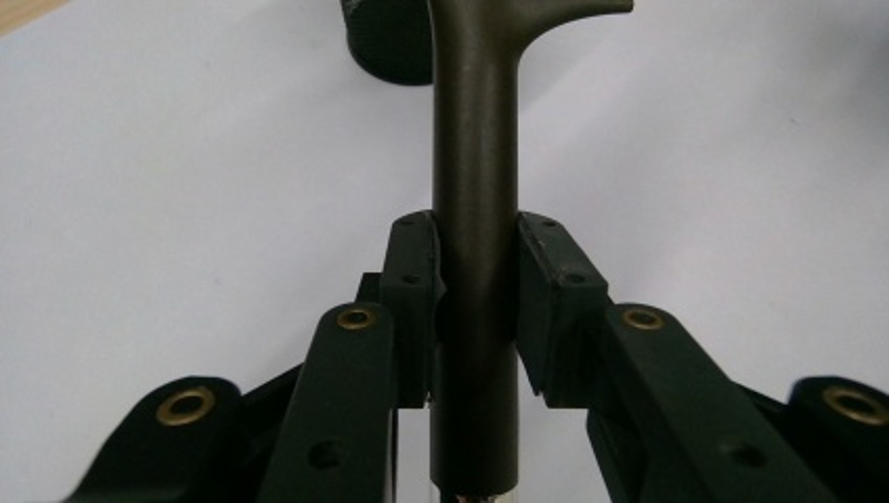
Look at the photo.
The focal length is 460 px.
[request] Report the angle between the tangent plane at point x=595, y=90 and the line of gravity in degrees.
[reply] 90
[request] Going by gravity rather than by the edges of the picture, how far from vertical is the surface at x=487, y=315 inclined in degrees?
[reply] 48
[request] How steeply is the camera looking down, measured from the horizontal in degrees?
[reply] 66
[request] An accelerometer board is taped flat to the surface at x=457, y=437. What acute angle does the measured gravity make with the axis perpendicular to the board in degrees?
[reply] 26
